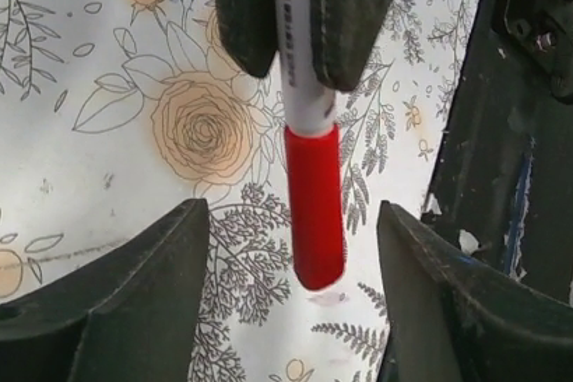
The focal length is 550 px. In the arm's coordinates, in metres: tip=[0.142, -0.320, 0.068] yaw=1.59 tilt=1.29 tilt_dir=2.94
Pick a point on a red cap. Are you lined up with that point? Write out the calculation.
Red cap: pixel (313, 156)
Spot straight below the gripper: (209, 236)
Error right in the picture ≈ -0.025 m (measured parallel to the ground, though from here the point appears right of the landing spot)
Error up in the picture ≈ 0.000 m
Picture right, in the arm's axes = (cos(yaw), sin(yaw)) = (cos(1.59), sin(1.59)) = (-0.019, 1.000)
Picture up, in the arm's axes = (-sin(yaw), cos(yaw)) = (-1.000, -0.019)
Move = error right · picture right + error up · picture up = -0.025 · (-0.019, 1.000) + 0.000 · (-1.000, -0.019) = (0.000, -0.025) m
New position = tip + move = (0.142, -0.320) + (0.000, -0.025) = (0.142, -0.345) m
Distance to move = √(0.000² + (-0.025)²) = 0.025 m
Lined up (within 0.02 m)? 0.025 ≥ 0.02, so no
